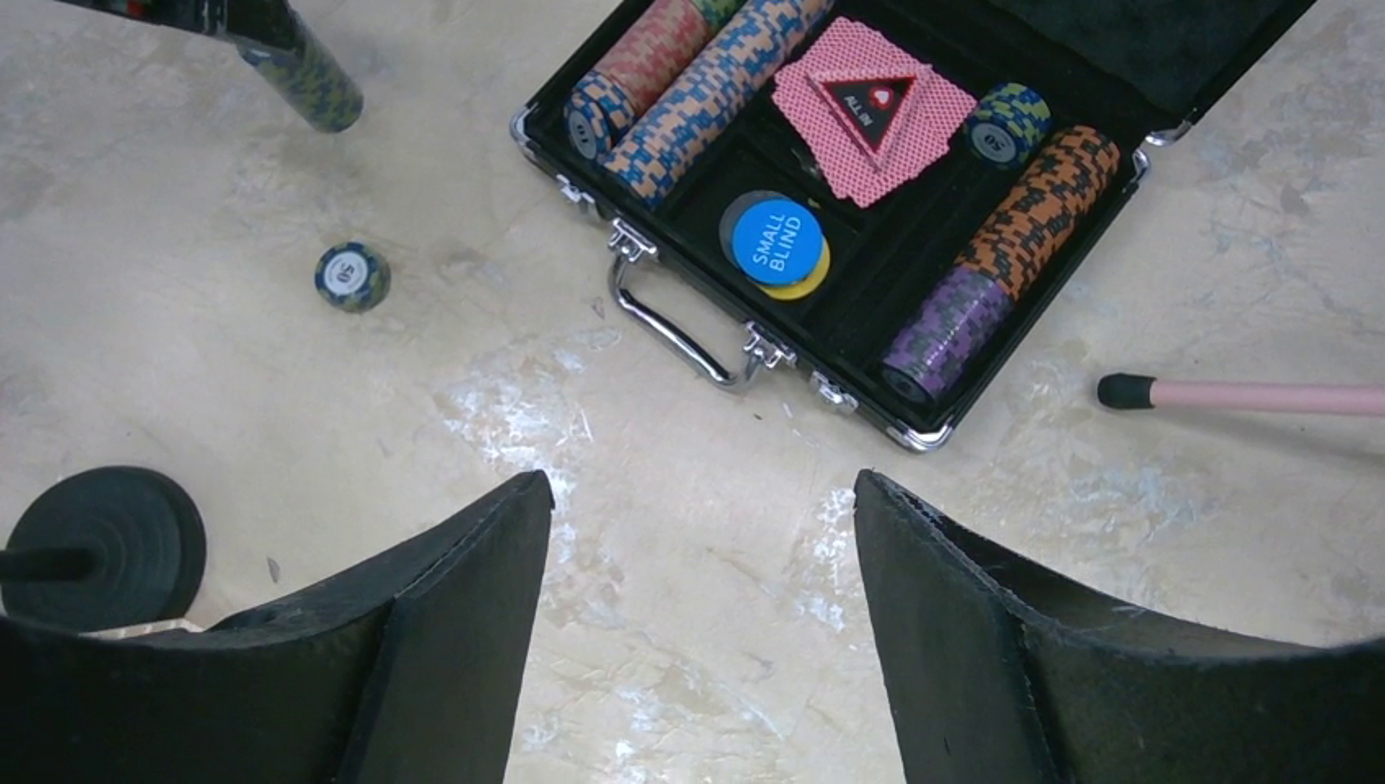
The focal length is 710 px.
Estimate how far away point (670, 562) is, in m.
0.389
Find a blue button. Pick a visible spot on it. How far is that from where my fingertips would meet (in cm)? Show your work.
Where the fingertips would meet: at (696, 527), depth: about 14.8 cm
Blue button: at (776, 240), depth: about 39.4 cm
Forward = object depth - fingertip depth = 39.4 - 14.8 = 24.6 cm
Right of the fingertips: about 4.1 cm
Down from the fingertips: about -11.5 cm
Straight-line distance = sqrt(forward^2 + right^2 + down^2) = sqrt(24.6^2 + 4.1^2 + (-11.5)^2) = 27.5 cm
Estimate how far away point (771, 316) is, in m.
0.371
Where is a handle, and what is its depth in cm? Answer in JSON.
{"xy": [665, 330], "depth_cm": 40.1}
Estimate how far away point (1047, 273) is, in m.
0.375
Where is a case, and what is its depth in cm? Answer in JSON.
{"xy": [1132, 64], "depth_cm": 37.4}
